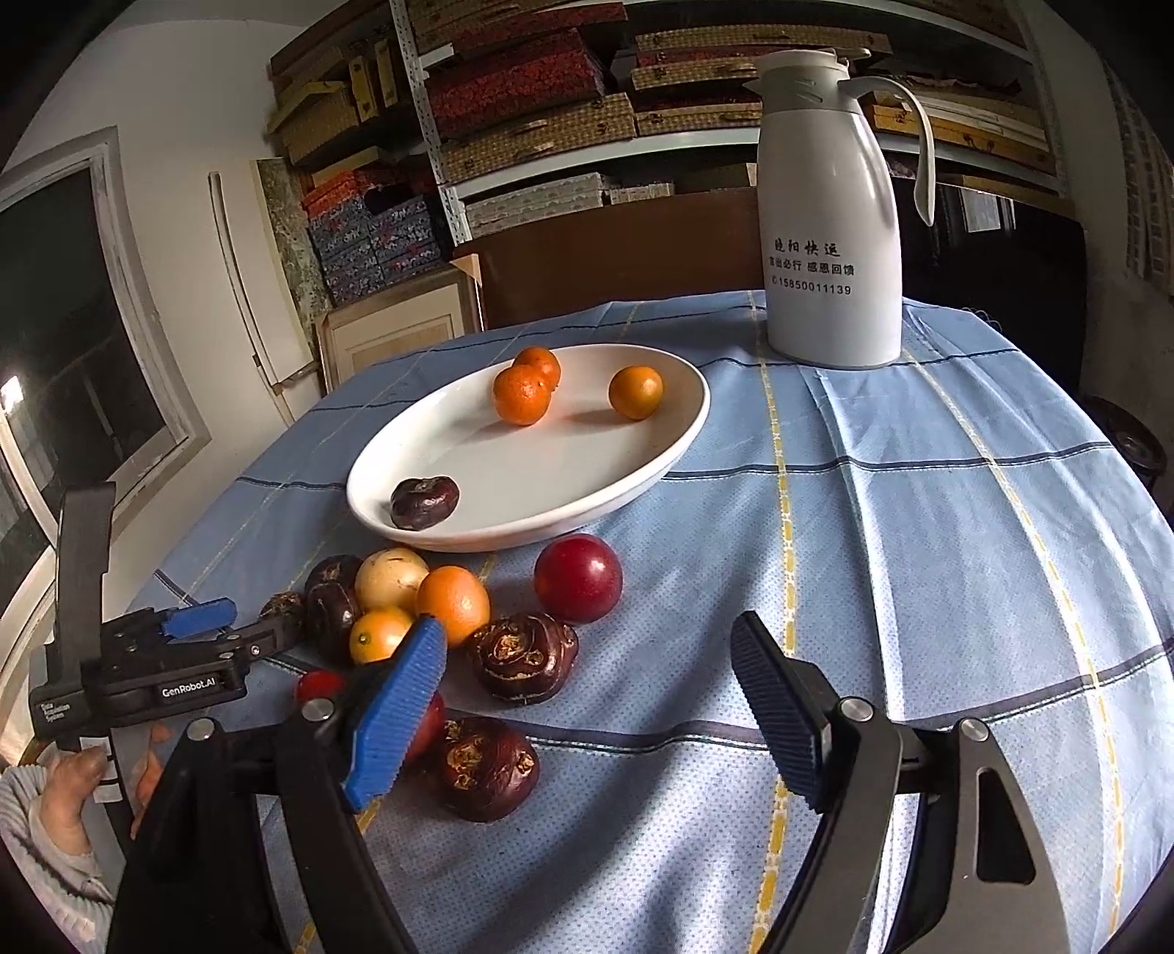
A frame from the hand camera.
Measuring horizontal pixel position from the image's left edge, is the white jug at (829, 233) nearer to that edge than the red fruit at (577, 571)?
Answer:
no
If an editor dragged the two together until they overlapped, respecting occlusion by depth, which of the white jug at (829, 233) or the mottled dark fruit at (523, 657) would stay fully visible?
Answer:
the mottled dark fruit
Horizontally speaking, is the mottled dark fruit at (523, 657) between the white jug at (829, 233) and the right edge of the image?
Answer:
no
